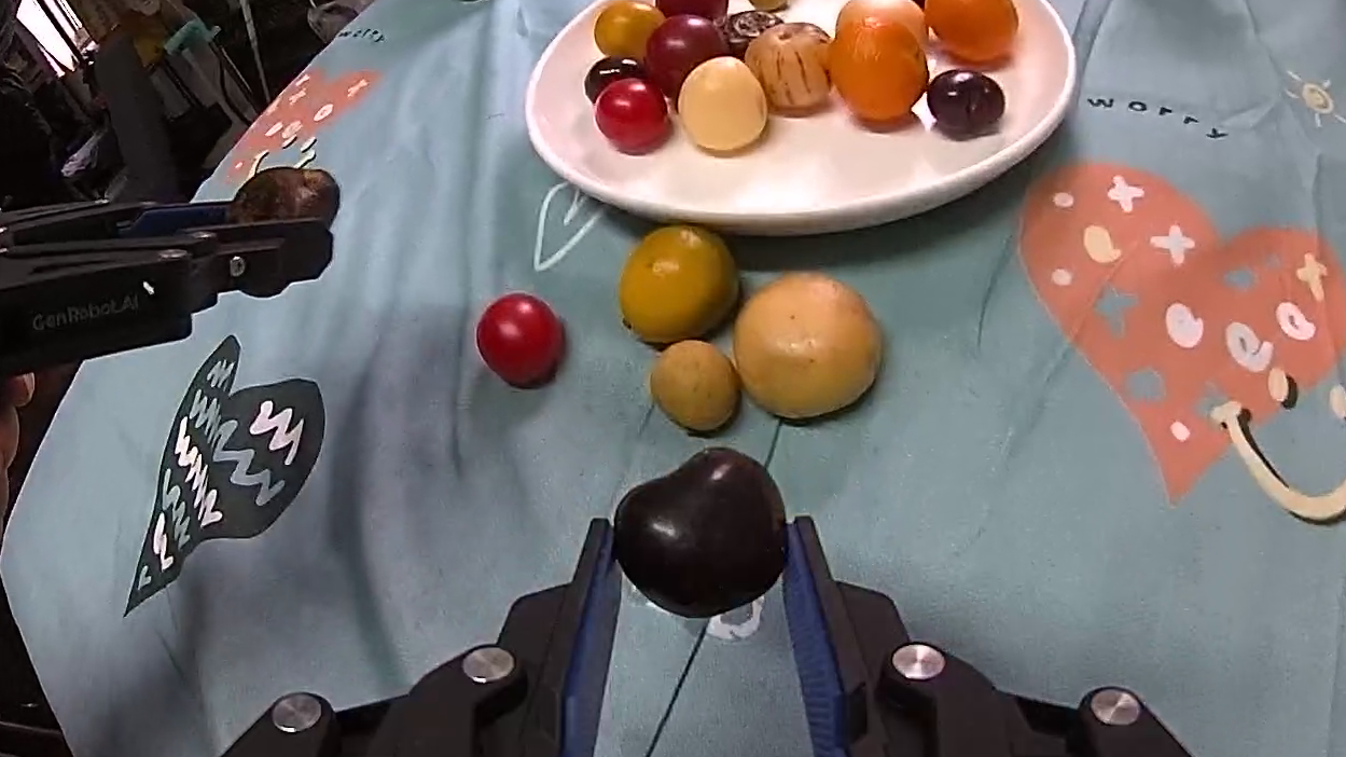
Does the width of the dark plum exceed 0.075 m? No.
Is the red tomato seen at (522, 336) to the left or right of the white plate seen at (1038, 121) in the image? Left.
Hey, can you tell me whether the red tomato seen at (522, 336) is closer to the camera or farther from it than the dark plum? Farther.
